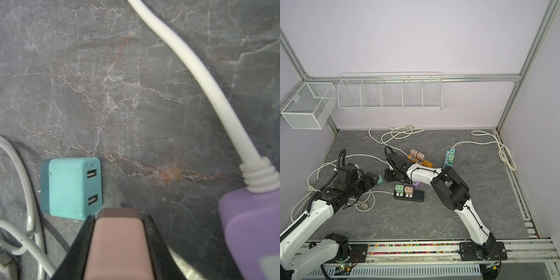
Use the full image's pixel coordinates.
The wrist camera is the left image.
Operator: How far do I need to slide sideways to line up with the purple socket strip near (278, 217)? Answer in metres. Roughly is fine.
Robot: right by 0.06 m
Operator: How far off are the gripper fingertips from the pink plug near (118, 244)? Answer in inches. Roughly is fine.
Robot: about 1 in
